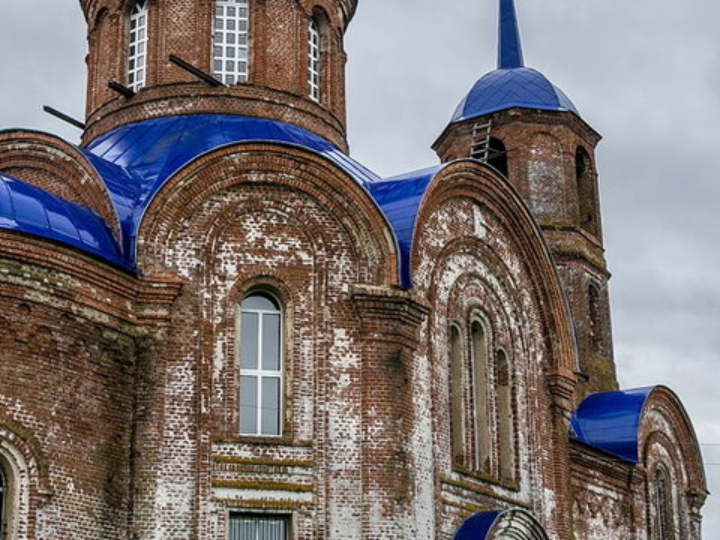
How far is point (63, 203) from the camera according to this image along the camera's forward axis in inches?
622

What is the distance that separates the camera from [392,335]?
16.6m

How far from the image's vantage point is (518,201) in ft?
65.2

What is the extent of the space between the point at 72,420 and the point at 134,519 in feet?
4.54

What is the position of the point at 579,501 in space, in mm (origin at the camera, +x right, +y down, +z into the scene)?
(3514, 3723, 22385)

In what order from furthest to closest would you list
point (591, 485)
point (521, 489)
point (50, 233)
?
1. point (591, 485)
2. point (521, 489)
3. point (50, 233)

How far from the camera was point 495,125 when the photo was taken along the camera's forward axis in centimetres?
2853

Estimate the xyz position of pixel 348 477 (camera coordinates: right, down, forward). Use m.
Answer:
(-0.14, 2.43, 16.04)

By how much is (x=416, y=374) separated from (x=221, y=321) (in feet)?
8.20

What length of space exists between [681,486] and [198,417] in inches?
535

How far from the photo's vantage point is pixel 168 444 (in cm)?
1563

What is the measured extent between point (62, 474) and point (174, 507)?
4.84ft

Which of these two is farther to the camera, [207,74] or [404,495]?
[207,74]

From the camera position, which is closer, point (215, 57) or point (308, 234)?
point (308, 234)

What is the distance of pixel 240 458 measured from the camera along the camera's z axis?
15.9m

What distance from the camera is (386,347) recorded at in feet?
54.3

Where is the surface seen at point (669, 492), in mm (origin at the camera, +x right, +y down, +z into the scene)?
(5768, 4160, 26170)

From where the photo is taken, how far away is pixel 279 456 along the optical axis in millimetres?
15993

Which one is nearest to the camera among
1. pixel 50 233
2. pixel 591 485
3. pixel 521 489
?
pixel 50 233

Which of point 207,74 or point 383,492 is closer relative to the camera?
point 383,492

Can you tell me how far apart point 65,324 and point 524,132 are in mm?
15237

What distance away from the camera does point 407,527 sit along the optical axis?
16032 mm

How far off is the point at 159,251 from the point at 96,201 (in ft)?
4.01
